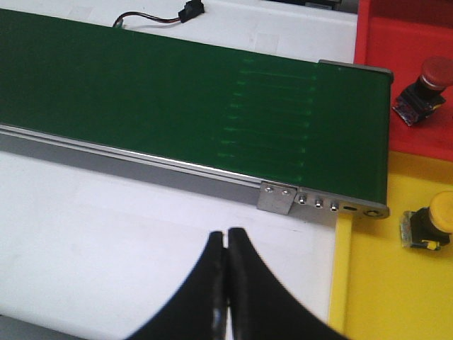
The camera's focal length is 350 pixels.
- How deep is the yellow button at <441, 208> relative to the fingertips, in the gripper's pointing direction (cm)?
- 15.7 centimetres
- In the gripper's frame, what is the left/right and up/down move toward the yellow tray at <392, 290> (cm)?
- right 15.7 centimetres, then down 15.8 centimetres
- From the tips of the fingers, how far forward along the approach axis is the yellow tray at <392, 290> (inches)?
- 6.6 inches
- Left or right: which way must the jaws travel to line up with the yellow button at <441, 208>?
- right
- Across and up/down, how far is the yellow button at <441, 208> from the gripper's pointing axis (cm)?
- right 17.8 centimetres, then down 6.6 centimetres
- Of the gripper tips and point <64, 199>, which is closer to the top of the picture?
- point <64, 199>
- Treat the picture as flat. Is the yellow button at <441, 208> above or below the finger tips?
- above
